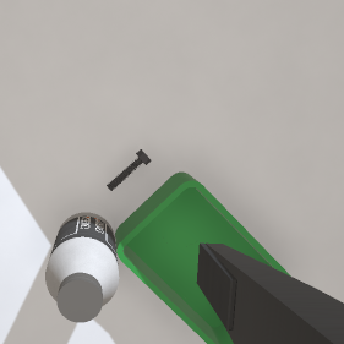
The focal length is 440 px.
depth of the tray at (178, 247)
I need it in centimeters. Around 41.4 cm.
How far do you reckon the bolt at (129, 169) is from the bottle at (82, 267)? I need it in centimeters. About 12.2 cm apart.
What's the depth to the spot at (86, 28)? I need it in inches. It's roughly 14.7 in from the lens.
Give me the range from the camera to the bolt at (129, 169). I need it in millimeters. That's 389 mm.
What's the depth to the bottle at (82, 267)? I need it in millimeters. 290 mm, roughly.
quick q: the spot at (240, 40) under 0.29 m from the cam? no
